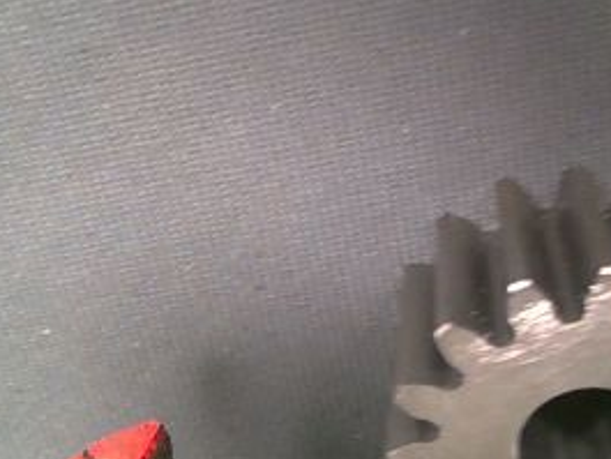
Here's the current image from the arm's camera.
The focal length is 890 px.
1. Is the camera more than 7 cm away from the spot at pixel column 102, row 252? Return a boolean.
true
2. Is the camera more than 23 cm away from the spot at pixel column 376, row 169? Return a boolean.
false
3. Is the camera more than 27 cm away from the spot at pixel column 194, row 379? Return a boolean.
false
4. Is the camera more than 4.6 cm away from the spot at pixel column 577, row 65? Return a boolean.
true
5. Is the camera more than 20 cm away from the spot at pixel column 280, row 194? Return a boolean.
false
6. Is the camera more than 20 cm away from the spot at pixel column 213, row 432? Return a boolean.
false
